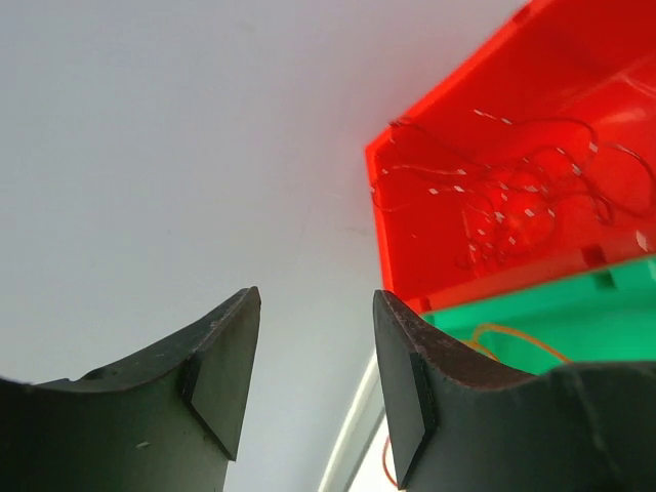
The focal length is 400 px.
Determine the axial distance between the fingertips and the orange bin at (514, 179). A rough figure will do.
11 centimetres.
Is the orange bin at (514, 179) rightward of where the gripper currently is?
Yes.
